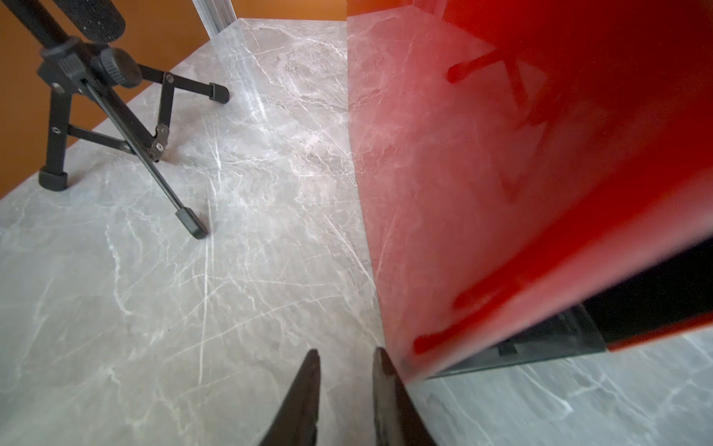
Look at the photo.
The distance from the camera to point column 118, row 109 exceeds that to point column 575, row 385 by 50 millimetres.
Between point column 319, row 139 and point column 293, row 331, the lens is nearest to point column 293, row 331.
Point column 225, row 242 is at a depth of 169 millimetres.
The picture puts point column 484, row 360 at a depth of 121 millimetres.
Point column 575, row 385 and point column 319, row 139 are 213 millimetres apart.
